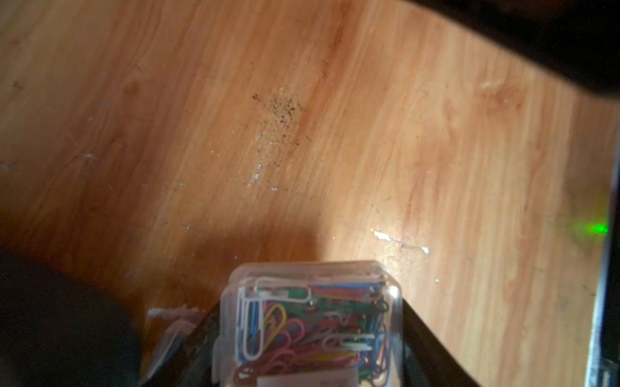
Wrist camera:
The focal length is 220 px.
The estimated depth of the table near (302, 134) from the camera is 0.149 meters.
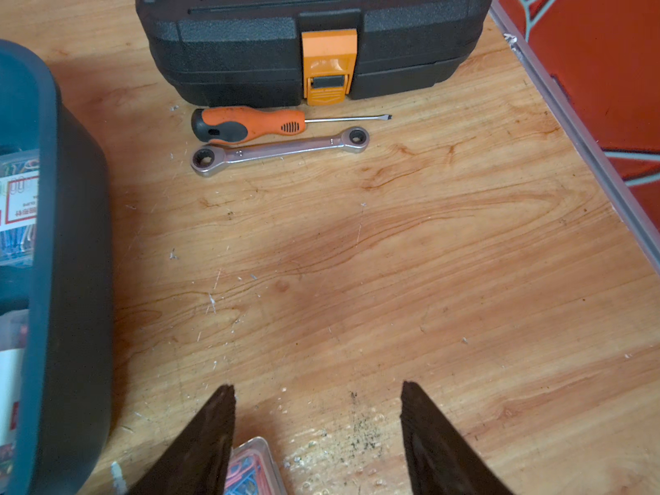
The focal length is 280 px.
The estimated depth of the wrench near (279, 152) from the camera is 0.215 meters.
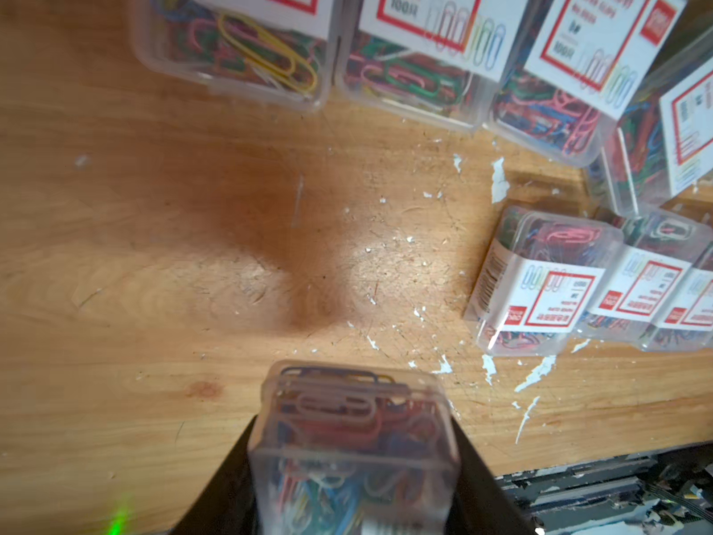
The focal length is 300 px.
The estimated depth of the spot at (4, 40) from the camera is 0.084 meters.
